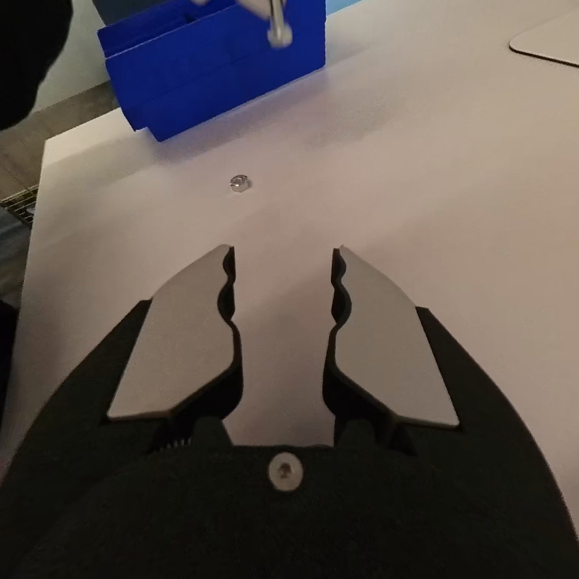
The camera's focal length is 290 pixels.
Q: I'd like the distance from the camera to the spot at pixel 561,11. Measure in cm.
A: 33.3 centimetres
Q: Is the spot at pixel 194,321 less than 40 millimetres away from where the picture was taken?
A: no
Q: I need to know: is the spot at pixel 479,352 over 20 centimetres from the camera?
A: no
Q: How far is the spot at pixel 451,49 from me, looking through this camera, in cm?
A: 33.9 centimetres
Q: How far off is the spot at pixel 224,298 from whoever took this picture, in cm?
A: 9.9 centimetres
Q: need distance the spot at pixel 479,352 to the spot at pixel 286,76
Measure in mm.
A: 409 millimetres
